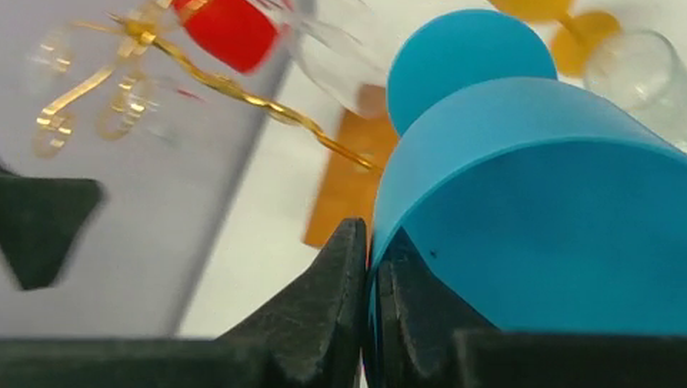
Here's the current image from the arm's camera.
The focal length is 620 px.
Between the point at (117, 286) and the point at (37, 119), the more distant from the lens is the point at (117, 286).
Between the point at (616, 23) and the point at (410, 303), the more distant from the lens is the point at (616, 23).
Between the point at (10, 223) and the point at (326, 343), the more distant from the lens is the point at (10, 223).
Measured from the camera, the point at (390, 305) is 9.1 centimetres away.
